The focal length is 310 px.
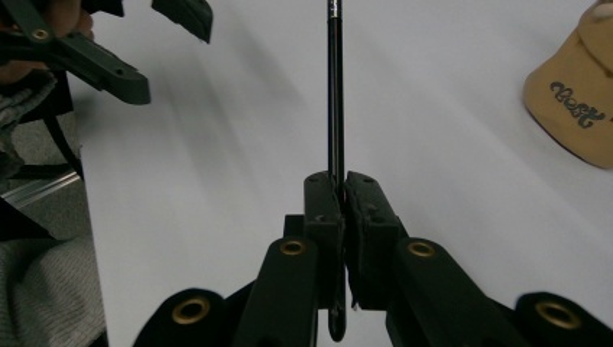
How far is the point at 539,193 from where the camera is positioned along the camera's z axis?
0.609ft

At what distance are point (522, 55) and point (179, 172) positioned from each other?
27.7 cm

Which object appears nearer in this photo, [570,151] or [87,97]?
[570,151]

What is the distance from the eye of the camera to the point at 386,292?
0.076 meters

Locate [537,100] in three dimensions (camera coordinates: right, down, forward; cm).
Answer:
(14.8, -4.7, 19.8)

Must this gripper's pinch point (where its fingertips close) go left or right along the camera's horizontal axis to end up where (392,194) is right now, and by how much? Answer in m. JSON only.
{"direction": "right", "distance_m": 0.047}

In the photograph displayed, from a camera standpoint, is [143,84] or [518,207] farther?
[518,207]

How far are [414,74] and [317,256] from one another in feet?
0.721

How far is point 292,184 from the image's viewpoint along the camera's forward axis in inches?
8.71

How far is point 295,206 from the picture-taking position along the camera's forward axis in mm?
213

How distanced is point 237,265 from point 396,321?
0.485 ft

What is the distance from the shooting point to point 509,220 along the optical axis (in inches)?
7.14

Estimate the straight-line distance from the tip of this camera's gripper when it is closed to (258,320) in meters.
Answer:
0.066

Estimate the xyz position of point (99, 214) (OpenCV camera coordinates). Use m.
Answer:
(-0.158, 0.031, 0.238)

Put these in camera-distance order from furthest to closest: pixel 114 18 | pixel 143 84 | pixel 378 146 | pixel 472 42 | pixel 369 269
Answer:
pixel 114 18
pixel 472 42
pixel 378 146
pixel 143 84
pixel 369 269

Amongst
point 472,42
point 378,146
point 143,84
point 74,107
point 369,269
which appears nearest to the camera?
point 369,269

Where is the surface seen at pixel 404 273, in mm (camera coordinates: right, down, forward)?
(20, 20, 64)

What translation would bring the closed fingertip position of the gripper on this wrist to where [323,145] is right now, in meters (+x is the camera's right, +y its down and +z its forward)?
(0.004, -0.030, 0.119)

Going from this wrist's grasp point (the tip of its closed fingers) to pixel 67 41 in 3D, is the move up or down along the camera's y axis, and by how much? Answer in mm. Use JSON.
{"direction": "up", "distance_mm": 71}

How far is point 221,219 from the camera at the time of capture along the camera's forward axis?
0.717 ft

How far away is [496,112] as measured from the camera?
0.710 feet

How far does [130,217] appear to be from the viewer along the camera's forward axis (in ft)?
0.763

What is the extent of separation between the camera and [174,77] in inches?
11.83

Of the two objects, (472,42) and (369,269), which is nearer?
(369,269)

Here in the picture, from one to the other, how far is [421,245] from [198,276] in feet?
0.556

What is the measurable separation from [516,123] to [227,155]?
0.207 meters

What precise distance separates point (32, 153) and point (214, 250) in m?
1.492
